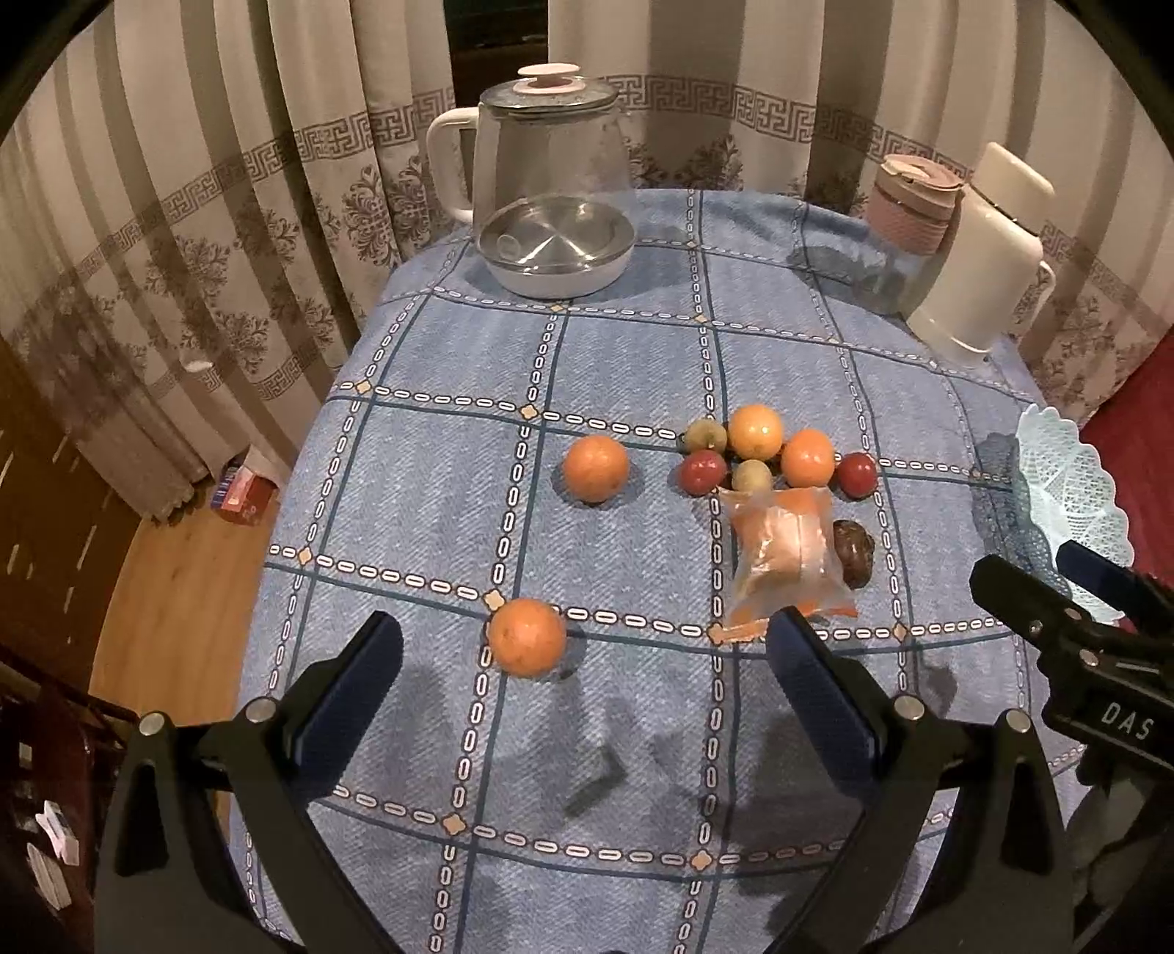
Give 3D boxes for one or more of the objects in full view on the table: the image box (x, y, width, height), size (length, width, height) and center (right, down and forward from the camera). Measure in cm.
orange fruit: [486, 598, 80, 79], [3.7, 3.7, 2.5], [-3.0, 8.1, 21.5] cm
orange snack packet: [709, 487, 148, 157], [8.1, 7.8, 4.1], [10.8, 4.7, 22.8] cm
orange fruit: [562, 435, 67, 69], [3.4, 3.0, 2.7], [0.5, -0.3, 26.5] cm
red cherry tomato: [836, 452, 42, 48], [2.8, 2.5, 2.1], [18.0, 0.1, 26.8] cm
red cherry tomato: [679, 449, 48, 47], [2.6, 2.3, 1.7], [7.0, -0.2, 27.1] cm
orange fruit: [727, 404, 57, 57], [3.3, 3.2, 2.7], [10.8, -2.5, 28.0] cm

